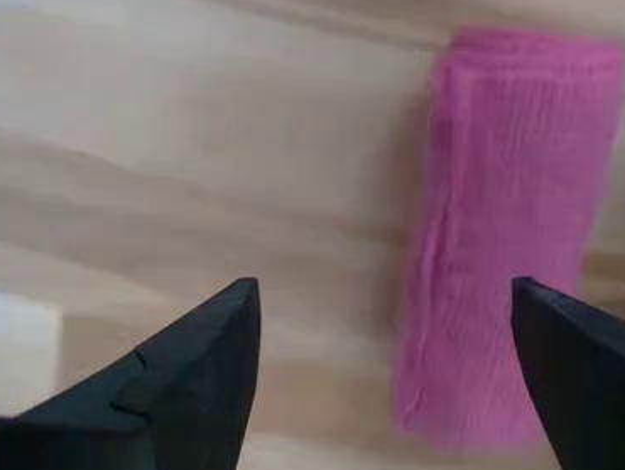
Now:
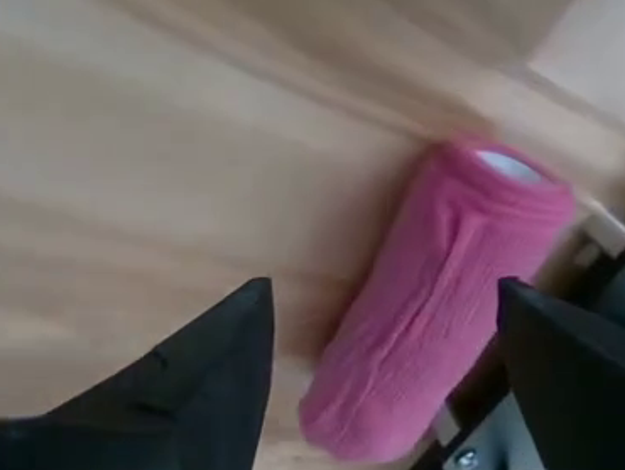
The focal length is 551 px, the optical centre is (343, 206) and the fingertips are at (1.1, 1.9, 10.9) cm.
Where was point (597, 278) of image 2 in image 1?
out of view
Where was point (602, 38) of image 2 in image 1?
out of view
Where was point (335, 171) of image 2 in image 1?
[365, 98]
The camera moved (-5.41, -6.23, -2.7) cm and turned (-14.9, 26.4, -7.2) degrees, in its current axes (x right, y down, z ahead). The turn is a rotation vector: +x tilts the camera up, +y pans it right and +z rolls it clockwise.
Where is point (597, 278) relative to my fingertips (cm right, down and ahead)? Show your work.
Same point in image 1: out of view, so can't triangulate
Estimated depth ≈ 20.0 cm
Right of the camera = (x − centre x) × depth ÷ focal length = (597 − 343) × 20.0 ÷ 551 = 9.2 cm
Down from the camera = (y − centre y) × depth ÷ focal length = (278 − 206) × 20.0 ÷ 551 = 2.6 cm
Offset = (right, down, depth) − fingertips = (9.2, 2.6, 20.0) − (1.1, 1.9, 10.9) = (8.1, 0.7, 9.1) cm
Between the fingers? no
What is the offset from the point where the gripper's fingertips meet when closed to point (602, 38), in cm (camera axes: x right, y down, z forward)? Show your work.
Same point in image 1: out of view, so can't triangulate
Estimated depth ≈ 16.7 cm
Right of the camera = (x − centre x) × depth ÷ focal length = (602 − 343) × 16.7 ÷ 551 = 7.8 cm
Down from the camera = (y − centre y) × depth ÷ focal length = (38 − 206) × 16.7 ÷ 551 = -5.1 cm
Offset = (right, down, depth) − fingertips = (7.8, -5.1, 16.7) − (1.1, 1.9, 10.9) = (6.7, -7.0, 5.8) cm
Between the fingers? no
